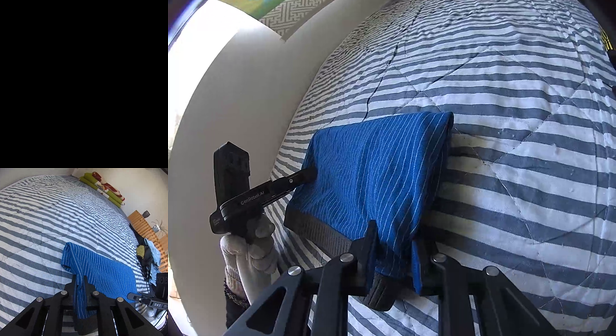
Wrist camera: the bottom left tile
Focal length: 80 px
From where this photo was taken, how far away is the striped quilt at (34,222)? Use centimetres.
15 cm.
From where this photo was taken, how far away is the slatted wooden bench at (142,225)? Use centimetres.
101 cm.
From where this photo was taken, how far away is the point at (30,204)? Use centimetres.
16 cm.
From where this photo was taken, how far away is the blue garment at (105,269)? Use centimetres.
16 cm.
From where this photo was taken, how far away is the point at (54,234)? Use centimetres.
16 cm.
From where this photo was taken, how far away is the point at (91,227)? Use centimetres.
26 cm.
